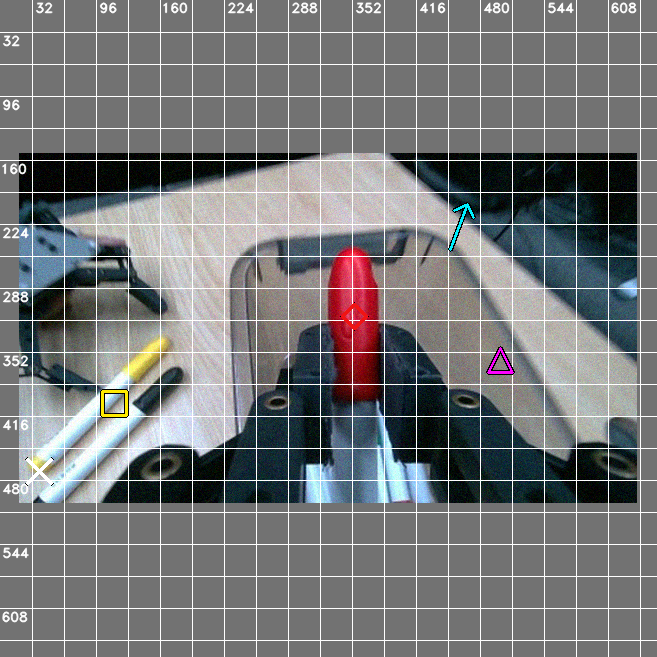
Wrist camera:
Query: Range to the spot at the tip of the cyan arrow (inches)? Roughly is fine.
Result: I'd estimate 62 inches.
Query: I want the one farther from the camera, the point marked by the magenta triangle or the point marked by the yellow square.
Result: The point marked by the yellow square is more distant.
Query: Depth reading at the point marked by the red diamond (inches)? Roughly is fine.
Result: Estimated at 4 inches.
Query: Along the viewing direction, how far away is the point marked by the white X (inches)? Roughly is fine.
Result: Maybe 10 inches.
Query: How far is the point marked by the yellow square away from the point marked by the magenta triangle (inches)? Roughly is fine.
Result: roughly 12 inches
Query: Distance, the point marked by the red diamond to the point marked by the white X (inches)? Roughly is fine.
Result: Best guess: 11 inches.
